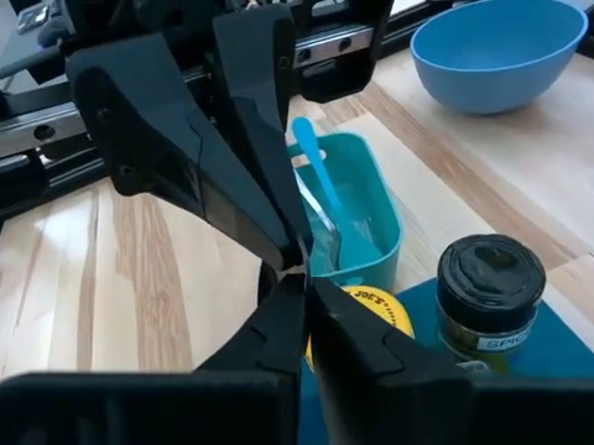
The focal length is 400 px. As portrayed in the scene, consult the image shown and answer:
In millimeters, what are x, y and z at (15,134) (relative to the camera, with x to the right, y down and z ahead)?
(-90, -28, 121)

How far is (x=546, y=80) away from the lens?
0.379m

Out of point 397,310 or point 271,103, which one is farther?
point 397,310

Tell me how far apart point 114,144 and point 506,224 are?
0.310m

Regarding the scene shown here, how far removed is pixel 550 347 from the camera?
205 millimetres

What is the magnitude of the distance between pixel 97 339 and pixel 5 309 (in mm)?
140

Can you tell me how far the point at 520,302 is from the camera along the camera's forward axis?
17.8cm

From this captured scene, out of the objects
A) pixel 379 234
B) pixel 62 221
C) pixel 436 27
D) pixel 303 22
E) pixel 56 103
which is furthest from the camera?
pixel 62 221

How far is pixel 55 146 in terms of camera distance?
0.435 feet

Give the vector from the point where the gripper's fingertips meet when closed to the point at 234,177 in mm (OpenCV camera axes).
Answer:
(-21, -31, 2)

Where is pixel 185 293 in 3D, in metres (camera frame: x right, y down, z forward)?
(-0.104, 0.065, 0.364)

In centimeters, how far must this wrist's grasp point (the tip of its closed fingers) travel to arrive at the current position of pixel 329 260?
23.8

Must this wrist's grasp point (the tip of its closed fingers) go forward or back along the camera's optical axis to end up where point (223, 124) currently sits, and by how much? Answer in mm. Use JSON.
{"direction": "forward", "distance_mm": 27}

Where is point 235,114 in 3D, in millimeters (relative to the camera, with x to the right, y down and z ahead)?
(-19, -33, 121)

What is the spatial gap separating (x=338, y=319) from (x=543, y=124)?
41.4 centimetres

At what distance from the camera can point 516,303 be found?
17.8 centimetres

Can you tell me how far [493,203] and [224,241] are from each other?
0.245 metres

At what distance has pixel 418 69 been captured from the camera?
16.43 inches

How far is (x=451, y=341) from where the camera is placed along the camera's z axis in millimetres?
213

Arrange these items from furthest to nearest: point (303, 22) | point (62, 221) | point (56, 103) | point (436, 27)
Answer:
point (62, 221) > point (436, 27) > point (303, 22) > point (56, 103)

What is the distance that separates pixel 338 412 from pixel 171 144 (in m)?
0.082

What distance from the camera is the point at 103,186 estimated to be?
520 millimetres

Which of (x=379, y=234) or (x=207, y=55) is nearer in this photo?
(x=207, y=55)

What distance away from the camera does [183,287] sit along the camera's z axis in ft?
1.209

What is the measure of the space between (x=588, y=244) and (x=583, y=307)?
0.055m

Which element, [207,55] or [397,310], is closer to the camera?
[207,55]

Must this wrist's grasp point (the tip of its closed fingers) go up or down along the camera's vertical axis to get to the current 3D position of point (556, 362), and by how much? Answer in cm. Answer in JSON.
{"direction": "down", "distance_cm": 4.9}
